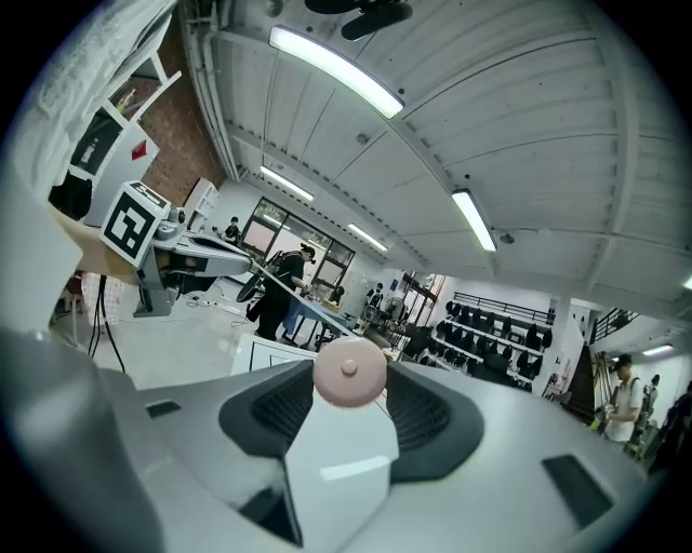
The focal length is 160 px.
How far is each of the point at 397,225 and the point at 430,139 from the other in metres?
2.129

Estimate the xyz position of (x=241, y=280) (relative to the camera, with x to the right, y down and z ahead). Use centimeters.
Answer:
(-299.9, -1.7, 403.3)

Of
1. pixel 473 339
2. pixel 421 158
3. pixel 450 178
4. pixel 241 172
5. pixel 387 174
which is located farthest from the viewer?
pixel 241 172

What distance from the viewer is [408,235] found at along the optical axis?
361.0cm

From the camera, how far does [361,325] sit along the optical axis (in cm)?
539.7

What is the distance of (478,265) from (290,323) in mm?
3930

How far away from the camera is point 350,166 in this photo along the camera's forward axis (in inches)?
88.85

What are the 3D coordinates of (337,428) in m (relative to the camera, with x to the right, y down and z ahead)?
(-0.030, 0.370, 0.325)

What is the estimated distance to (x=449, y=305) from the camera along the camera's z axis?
9.852 ft

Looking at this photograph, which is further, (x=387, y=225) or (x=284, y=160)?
(x=387, y=225)

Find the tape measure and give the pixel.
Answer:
(349, 376)

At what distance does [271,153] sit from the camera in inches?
92.40

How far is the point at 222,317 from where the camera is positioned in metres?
2.005

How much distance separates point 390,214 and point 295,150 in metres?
2.144

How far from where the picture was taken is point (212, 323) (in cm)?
171.5

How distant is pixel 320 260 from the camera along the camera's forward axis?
494.7cm

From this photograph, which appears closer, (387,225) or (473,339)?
(473,339)

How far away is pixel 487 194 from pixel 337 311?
2.659 m
